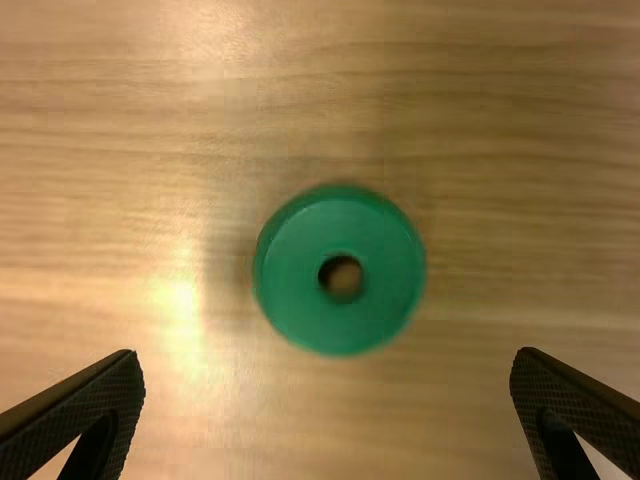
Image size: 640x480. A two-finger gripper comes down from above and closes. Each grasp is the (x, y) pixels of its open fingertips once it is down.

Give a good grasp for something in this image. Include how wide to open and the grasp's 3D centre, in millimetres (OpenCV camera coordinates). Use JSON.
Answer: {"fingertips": [[228, 292], [445, 237]], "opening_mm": 77, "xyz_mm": [4, 9, 135]}

